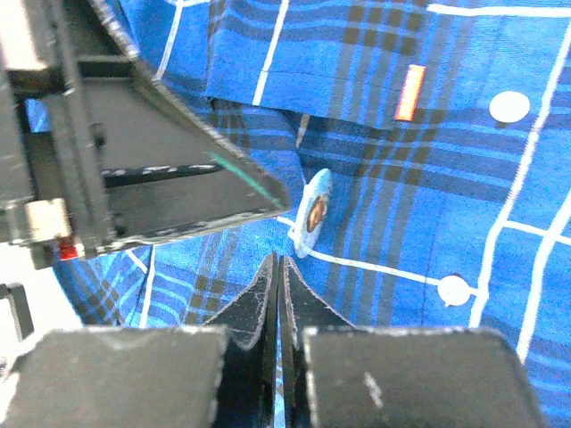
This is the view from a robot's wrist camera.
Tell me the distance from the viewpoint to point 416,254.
around 16.3 centimeters

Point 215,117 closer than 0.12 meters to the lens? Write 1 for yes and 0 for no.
0

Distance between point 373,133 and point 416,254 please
around 6.2 centimeters

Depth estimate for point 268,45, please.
around 18.2 centimeters

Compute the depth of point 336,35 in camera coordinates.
around 16.8 centimeters

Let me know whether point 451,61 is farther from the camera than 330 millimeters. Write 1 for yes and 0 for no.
0

